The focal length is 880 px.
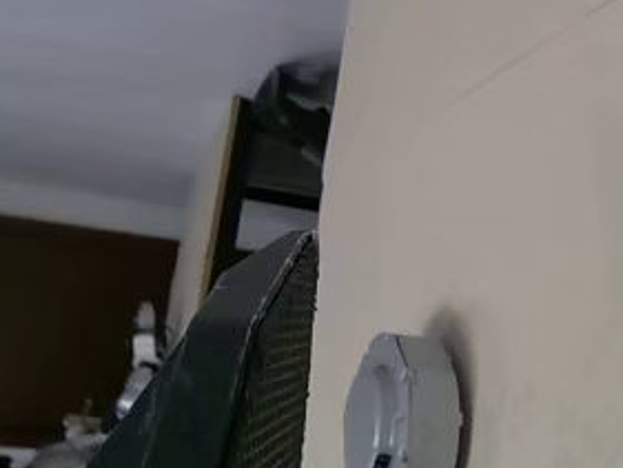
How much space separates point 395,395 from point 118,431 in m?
0.33

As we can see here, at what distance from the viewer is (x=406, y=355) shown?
0.40 metres

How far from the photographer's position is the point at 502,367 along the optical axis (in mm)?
356

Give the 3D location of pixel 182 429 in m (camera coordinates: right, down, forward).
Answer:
(-0.010, 0.016, 0.075)

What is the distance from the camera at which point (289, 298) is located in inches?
3.76

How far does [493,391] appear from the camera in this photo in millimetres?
362

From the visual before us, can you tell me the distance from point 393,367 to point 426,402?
1.04 inches

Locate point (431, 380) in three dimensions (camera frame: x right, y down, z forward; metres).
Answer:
(0.053, 0.064, 0.390)

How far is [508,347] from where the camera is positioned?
0.35 m

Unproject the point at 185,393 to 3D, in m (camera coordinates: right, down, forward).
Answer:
(-0.010, 0.013, 0.078)

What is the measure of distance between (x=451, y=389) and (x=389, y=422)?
1.23 inches

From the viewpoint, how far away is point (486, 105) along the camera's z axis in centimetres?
41.8

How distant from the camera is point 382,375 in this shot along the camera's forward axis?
0.41 metres

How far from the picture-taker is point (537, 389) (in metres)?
0.32

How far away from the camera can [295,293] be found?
0.326 ft
